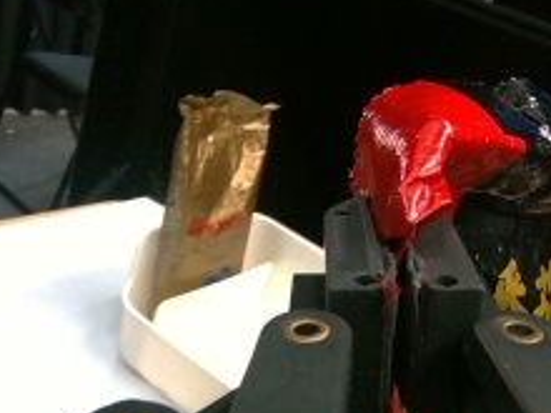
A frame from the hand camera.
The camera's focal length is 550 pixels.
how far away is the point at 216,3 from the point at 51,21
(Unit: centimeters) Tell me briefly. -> About 142.6 centimeters, straight-line.
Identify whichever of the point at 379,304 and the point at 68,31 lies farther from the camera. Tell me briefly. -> The point at 68,31 is more distant.
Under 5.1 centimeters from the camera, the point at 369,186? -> No
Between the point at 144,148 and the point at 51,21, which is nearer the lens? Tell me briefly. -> The nearer one is the point at 144,148.
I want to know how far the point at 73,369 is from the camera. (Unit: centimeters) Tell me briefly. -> It's about 36.7 centimeters away.
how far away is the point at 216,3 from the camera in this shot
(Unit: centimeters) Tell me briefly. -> The camera is 104.8 centimeters from the point at 216,3.
